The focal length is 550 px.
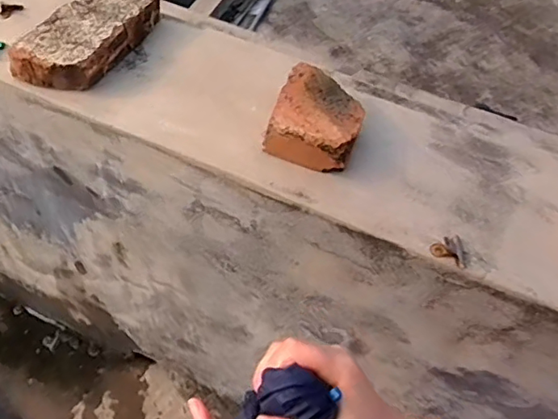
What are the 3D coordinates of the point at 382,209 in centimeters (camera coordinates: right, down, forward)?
(12.5, -0.3, 69.0)

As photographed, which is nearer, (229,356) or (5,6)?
(5,6)

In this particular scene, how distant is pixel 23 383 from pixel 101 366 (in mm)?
198

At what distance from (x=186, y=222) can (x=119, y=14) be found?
12.80 inches

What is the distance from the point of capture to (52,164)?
84.3 cm

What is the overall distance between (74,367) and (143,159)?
3.078 feet

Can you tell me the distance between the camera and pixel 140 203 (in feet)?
2.729

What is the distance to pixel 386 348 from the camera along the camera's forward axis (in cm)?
87.6

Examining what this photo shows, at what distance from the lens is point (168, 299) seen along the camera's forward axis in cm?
108.5

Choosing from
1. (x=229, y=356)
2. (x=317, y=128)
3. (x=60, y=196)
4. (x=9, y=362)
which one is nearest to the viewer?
(x=317, y=128)

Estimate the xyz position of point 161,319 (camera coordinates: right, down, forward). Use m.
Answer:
(-0.254, 0.231, 1.180)

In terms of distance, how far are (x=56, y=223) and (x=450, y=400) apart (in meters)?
0.744

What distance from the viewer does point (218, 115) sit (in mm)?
749

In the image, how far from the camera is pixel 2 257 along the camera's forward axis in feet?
4.228

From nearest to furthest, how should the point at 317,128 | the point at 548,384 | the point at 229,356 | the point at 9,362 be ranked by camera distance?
1. the point at 317,128
2. the point at 548,384
3. the point at 229,356
4. the point at 9,362

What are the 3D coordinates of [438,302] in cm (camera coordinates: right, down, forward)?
(19.6, 11.3, 72.8)

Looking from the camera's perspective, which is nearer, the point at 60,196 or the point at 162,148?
the point at 162,148

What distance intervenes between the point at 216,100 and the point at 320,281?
295mm

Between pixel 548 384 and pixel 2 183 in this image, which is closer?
pixel 548 384

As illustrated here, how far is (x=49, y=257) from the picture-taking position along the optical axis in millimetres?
1173

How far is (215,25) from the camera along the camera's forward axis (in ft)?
6.935

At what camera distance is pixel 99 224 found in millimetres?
939

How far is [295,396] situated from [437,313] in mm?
415
